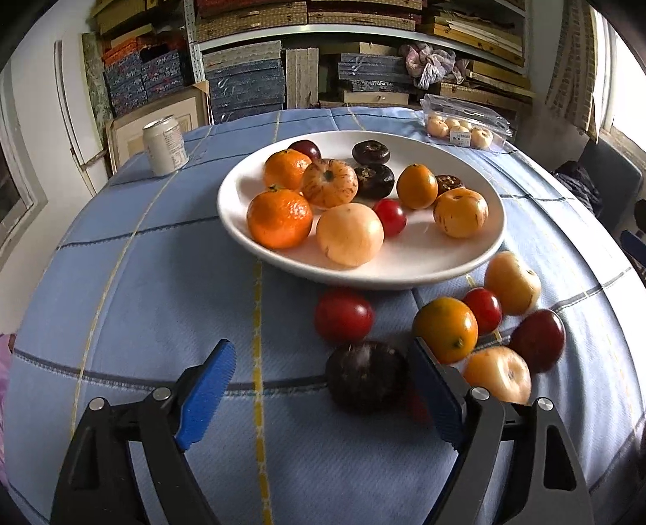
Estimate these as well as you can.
Q: Which is at a greater distance from the camera, the point at [339, 402] or the point at [151, 297]? Use a full sentence.
A: Depth comparison of the point at [339, 402] and the point at [151, 297]: the farther is the point at [151, 297].
Q: Estimate the camera's range to the point at [359, 155]. Use a full sentence.
A: The point at [359, 155] is at a depth of 27.3 centimetres.
Q: What distance is the point at [441, 226] from the camera at? Use a full sentence.
A: The estimated depth of the point at [441, 226] from the camera is 18.2 centimetres.
Q: For this image, is the point at [236, 397] less than 6 centimetres away from the camera?
A: no
Q: From where this photo was taken, how far away is the point at [470, 419]? Use a full sentence.
A: The camera is separated from the point at [470, 419] by 5.9 centimetres.
Q: Give me the depth of the point at [265, 317]. Use a full sentence.
A: In this image, the depth of the point at [265, 317] is roughly 15.9 centimetres.
